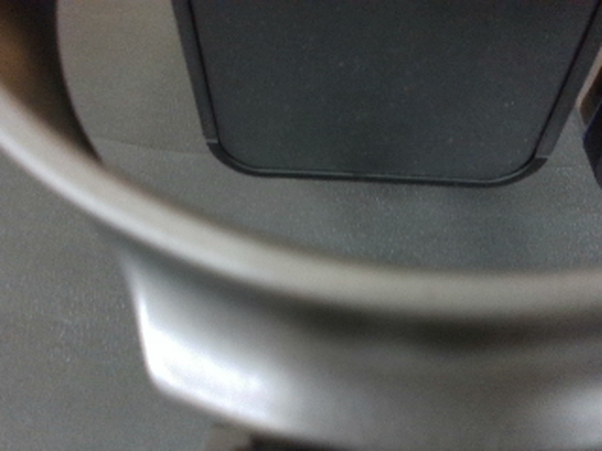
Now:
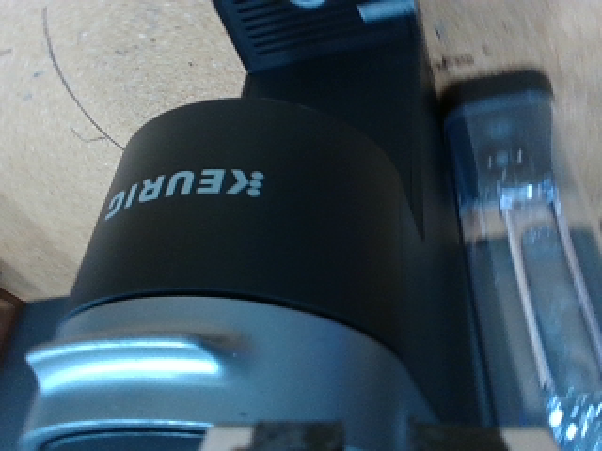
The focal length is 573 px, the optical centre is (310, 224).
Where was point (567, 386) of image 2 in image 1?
out of view
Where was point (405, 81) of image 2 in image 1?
out of view
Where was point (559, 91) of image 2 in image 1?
out of view
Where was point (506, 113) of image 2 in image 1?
out of view
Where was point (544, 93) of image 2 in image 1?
out of view
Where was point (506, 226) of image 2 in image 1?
out of view
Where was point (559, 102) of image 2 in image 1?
out of view
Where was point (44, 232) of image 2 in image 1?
out of view
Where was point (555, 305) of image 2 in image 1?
out of view
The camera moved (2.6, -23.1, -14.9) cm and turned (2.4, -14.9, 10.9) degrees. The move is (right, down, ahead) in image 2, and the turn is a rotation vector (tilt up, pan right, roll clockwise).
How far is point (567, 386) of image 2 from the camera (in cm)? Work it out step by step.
Match in image 1: out of view, so can't triangulate
Depth by eye: about 23.0 cm
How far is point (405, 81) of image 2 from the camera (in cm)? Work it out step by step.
Match in image 1: out of view, so can't triangulate
Depth by eye: about 33.6 cm
